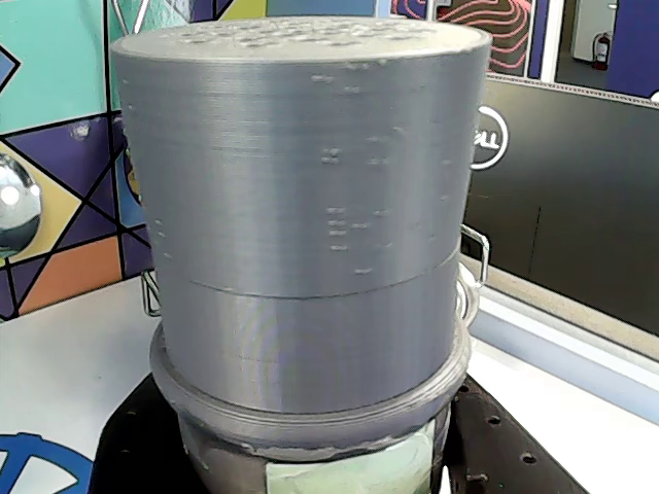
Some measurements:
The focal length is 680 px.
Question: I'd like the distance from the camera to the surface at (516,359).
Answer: approximately 247 mm

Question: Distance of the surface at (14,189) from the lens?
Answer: approximately 229 mm

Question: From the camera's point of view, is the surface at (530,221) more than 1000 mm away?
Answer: no

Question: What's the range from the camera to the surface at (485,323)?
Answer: approximately 255 mm

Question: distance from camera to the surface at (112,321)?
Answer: approximately 264 mm

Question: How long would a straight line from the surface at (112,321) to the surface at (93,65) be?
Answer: approximately 101 mm

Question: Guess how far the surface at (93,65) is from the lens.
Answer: approximately 256 mm

